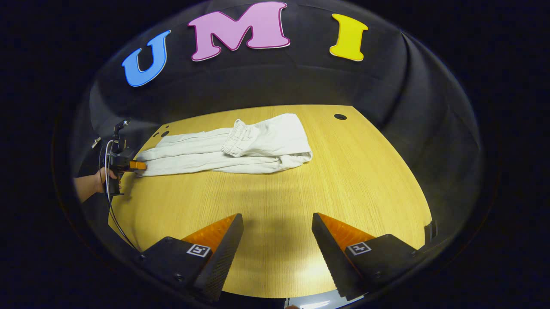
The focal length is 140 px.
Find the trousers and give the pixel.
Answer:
(223, 150)

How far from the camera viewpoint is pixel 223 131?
475mm

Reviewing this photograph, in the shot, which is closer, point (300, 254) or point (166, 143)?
point (300, 254)

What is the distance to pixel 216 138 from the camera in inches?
17.50

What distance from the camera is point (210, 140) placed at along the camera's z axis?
0.438 m

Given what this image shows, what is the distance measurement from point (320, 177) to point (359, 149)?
183 millimetres

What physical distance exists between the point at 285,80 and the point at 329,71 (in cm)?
19.4

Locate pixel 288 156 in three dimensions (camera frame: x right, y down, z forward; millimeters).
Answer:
(32, -3, 346)

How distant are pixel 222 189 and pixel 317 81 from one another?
1.929 ft

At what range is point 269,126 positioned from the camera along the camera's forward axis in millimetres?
426

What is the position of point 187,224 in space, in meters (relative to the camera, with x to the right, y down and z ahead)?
(-0.198, 0.171, 0.229)

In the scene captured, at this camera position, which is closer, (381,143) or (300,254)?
(300,254)

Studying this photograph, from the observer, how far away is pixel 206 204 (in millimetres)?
272

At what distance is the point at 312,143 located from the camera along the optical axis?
1.343 ft

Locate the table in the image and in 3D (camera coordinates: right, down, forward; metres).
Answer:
(343, 180), at (0.164, 0.063, 0.300)

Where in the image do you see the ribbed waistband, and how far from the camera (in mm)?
[236, 139], 389 mm

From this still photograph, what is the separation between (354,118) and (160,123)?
3.475ft

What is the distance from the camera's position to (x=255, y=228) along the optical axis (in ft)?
0.761

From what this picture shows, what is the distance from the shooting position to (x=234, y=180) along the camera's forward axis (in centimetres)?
32.3
